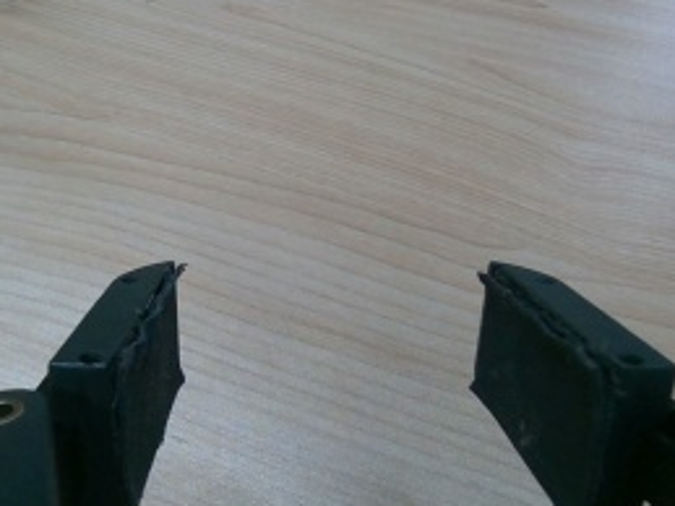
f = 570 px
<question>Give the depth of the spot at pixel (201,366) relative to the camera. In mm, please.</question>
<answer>The depth is 156 millimetres.</answer>
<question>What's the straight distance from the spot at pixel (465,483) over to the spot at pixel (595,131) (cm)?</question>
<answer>About 14.9 centimetres apart.</answer>
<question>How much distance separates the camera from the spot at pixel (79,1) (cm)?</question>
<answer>Maybe 25.9 centimetres.</answer>
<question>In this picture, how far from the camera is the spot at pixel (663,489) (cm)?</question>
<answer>I'd estimate 7.2 centimetres.</answer>
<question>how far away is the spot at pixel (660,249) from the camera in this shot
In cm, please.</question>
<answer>The spot at pixel (660,249) sits about 19.5 centimetres away.</answer>
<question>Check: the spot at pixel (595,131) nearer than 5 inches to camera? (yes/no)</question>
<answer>No</answer>
